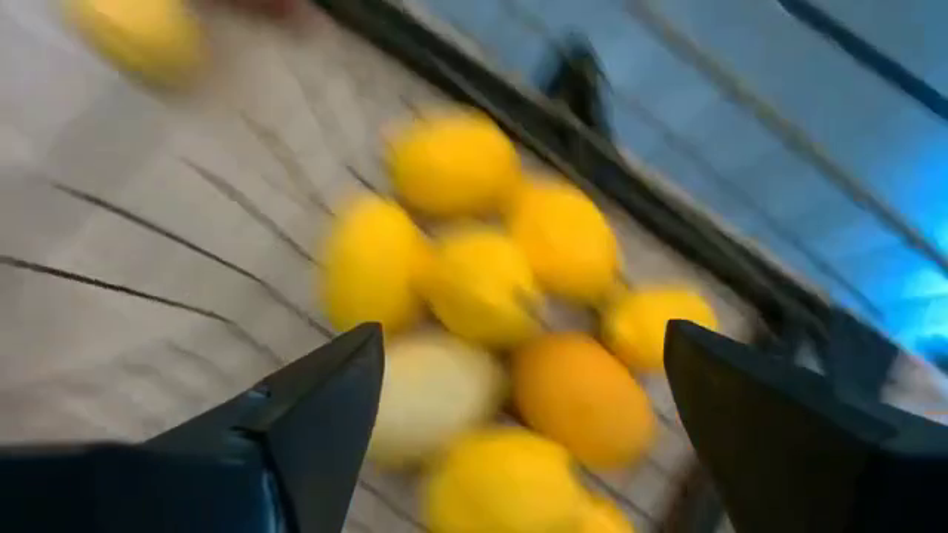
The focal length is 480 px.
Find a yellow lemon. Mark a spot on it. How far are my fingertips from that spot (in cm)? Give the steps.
Where the fingertips would meet: at (520, 348), depth ≈ 10.9 cm
Yellow lemon: at (452, 154), depth ≈ 22.7 cm
Ahead = object depth - fingertip depth = 22.7 - 10.9 = 11.8 cm
Right of the fingertips ≈ -2.0 cm
Down from the fingertips ≈ -7.1 cm
Total distance = √(ahead² + right² + down²) = √(11.8² + (-2.0)² + (-7.1)²) = 13.9 cm
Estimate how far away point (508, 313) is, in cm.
20.8
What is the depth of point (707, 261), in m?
0.29
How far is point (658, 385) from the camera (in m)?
0.27
